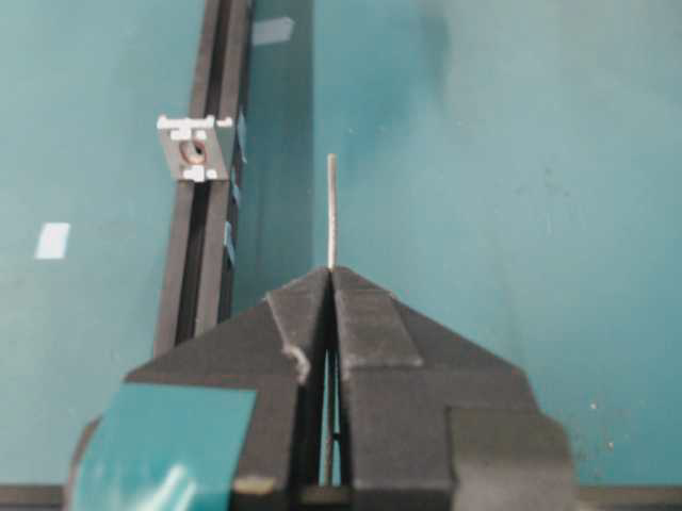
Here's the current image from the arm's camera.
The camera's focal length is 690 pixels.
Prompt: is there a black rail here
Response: yes

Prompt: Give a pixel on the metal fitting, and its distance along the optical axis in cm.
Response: (194, 147), 24 centimetres

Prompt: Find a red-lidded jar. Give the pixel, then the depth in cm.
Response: I don't see a red-lidded jar.

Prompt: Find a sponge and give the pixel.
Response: There isn't a sponge in this view.

